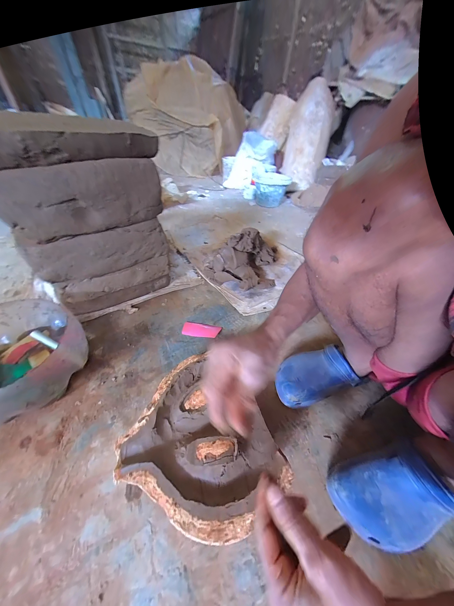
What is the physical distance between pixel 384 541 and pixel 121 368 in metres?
0.554

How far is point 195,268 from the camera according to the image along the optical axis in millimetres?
765

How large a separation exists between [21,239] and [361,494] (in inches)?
28.95

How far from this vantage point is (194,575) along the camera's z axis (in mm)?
269

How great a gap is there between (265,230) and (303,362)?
0.769m

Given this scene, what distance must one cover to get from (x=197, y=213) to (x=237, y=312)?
804 millimetres

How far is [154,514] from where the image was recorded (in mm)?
307

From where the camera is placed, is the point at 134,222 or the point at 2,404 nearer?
the point at 2,404

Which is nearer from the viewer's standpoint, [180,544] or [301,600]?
[301,600]

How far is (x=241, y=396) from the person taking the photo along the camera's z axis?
0.723ft

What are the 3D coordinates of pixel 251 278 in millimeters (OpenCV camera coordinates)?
(85, -87, 670)

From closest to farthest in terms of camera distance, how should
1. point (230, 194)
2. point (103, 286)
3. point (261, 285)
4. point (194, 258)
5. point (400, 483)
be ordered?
1. point (400, 483)
2. point (103, 286)
3. point (261, 285)
4. point (194, 258)
5. point (230, 194)

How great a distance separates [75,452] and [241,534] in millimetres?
315

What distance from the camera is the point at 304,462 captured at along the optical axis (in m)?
0.363

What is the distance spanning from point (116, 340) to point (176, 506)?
1.265ft

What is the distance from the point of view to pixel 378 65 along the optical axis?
114.9 centimetres

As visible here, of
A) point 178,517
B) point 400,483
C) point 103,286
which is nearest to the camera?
point 178,517

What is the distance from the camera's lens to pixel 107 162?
370 mm

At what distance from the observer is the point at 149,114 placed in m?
1.615

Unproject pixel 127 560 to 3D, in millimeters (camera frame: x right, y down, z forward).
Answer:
(-141, 365, 273)

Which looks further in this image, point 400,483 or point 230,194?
point 230,194

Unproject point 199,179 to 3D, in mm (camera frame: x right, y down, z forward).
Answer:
(-246, -1123, 1761)

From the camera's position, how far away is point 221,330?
56.4cm
